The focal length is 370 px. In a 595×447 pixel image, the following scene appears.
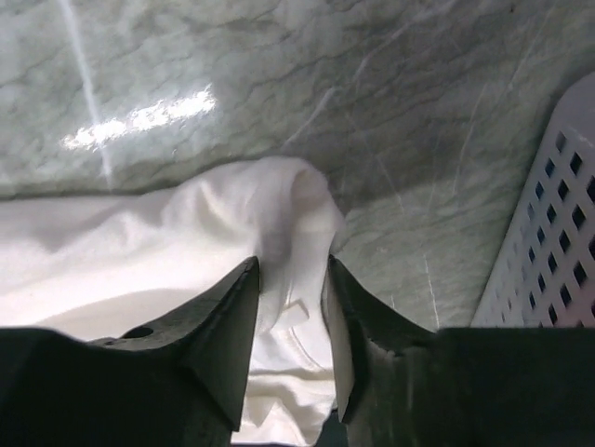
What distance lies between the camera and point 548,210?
0.13m

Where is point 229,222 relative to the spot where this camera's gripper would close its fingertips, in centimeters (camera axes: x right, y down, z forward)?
(-2.6, -1.8, 0.2)

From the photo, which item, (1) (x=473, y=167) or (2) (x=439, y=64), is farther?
(1) (x=473, y=167)

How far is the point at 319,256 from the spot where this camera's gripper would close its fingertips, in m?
0.02

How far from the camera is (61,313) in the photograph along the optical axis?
0.615 feet

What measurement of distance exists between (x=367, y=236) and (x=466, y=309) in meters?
0.10

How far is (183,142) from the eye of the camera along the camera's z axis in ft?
0.46

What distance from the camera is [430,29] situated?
0.390 ft

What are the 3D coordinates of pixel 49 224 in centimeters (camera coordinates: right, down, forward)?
(-10.6, 0.1, 15.0)

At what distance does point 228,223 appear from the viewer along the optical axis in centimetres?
15.2

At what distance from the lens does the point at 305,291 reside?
0.598 ft

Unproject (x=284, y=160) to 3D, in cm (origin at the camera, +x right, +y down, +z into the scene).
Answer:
(-0.8, -2.4, 14.5)

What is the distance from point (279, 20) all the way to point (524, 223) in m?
0.12

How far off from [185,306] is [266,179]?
0.06 m

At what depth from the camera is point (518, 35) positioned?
122 mm

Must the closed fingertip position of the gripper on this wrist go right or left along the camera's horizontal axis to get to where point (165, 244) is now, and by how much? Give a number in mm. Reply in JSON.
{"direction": "left", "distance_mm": 55}

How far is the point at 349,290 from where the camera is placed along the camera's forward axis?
107mm

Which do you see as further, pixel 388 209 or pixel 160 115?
pixel 388 209

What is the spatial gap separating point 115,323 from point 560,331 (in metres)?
0.21

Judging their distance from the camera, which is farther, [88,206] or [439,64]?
[88,206]

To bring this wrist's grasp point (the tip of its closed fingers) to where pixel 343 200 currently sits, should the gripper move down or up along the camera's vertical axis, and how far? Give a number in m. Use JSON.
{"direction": "up", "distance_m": 0.028}

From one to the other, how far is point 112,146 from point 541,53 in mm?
159

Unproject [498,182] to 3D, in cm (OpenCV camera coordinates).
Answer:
(8.6, -1.8, 16.1)

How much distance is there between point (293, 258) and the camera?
16.4 centimetres

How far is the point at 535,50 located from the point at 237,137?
0.11m
